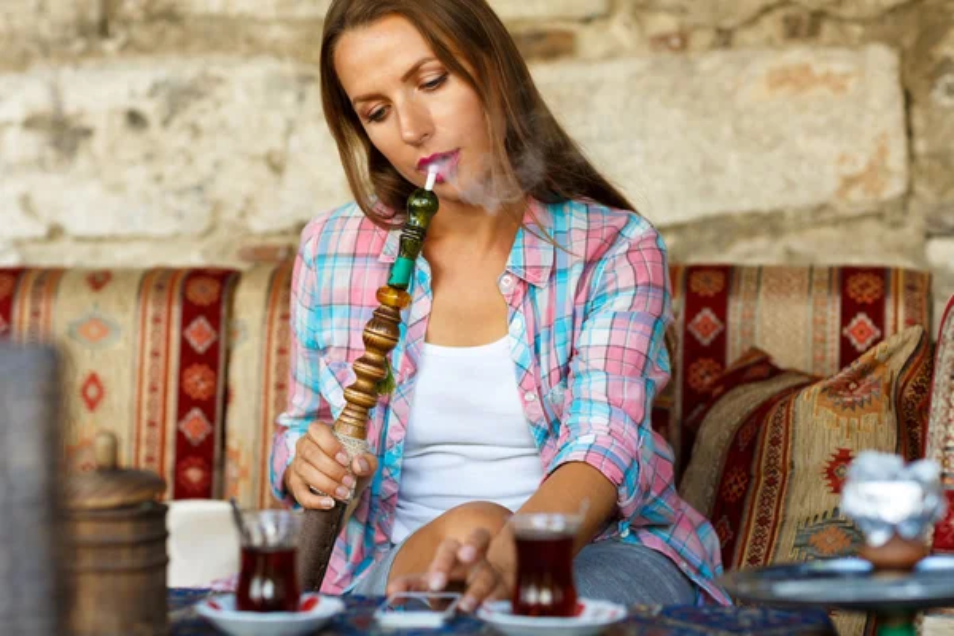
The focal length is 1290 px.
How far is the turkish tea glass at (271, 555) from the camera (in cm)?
121.8
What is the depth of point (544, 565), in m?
1.187
